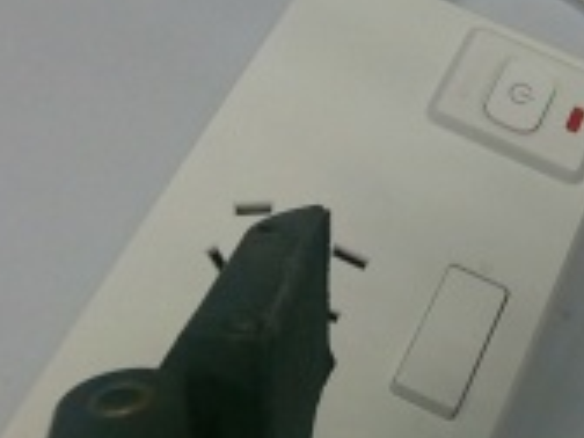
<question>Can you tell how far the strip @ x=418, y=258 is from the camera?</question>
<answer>15.8 cm</answer>
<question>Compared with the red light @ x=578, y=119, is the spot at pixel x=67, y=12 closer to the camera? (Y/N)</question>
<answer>N</answer>
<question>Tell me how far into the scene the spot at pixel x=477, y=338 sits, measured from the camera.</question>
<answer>15.0 cm</answer>
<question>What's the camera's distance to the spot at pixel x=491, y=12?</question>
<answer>20.9 cm</answer>
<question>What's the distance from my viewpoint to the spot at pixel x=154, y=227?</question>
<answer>16.6 cm</answer>
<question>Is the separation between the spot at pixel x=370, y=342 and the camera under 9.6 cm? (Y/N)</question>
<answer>N</answer>
